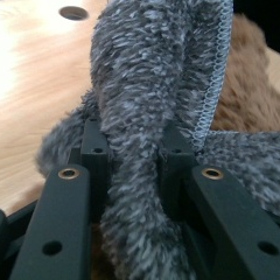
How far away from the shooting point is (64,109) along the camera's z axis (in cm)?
27.4

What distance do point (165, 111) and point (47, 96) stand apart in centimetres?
21.7

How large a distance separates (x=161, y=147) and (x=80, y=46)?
313 millimetres

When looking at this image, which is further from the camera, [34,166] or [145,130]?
[34,166]

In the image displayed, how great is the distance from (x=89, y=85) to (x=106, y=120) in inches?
8.84

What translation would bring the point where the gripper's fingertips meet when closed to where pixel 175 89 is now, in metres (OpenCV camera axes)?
(0.022, -0.017, 0.001)

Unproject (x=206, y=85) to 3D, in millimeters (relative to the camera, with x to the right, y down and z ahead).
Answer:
(30, -26, 123)

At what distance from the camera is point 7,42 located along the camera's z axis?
1.059 ft

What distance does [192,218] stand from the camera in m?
0.079

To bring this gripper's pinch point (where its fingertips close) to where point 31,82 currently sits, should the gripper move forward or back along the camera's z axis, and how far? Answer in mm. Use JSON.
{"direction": "forward", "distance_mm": 180}

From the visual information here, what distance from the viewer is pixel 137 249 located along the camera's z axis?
0.256 feet

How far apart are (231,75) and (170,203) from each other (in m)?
0.119

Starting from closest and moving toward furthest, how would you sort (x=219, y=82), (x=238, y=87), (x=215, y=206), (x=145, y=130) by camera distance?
(x=215, y=206)
(x=145, y=130)
(x=219, y=82)
(x=238, y=87)

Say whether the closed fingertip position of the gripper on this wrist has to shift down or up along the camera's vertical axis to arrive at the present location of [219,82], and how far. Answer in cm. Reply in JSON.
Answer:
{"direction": "up", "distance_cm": 2.3}

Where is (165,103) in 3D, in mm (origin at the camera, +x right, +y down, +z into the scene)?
(9, -14, 101)

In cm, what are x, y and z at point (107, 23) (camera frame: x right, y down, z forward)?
(-1.4, -4.9, 10.5)

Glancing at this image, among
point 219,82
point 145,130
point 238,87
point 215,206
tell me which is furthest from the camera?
point 238,87

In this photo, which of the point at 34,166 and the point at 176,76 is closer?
the point at 176,76

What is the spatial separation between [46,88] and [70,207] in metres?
0.255

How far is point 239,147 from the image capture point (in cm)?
12.2

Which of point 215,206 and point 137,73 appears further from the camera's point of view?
point 137,73

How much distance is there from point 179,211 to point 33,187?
0.161m

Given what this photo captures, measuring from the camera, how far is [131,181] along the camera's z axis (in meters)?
0.086

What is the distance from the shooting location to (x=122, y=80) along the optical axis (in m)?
0.098

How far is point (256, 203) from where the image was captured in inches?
2.67

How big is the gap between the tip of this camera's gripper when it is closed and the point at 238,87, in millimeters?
100

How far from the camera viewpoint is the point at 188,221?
0.269 feet
